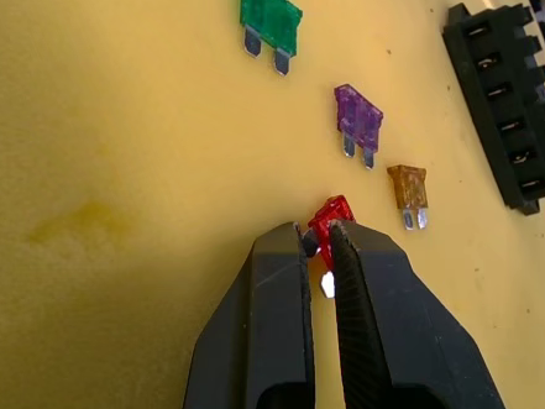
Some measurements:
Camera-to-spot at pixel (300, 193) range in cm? 11.4 centimeters
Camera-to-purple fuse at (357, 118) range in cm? 13.9 centimeters
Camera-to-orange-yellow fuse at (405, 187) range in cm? 15.1 centimeters
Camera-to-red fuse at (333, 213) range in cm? 11.4 centimeters
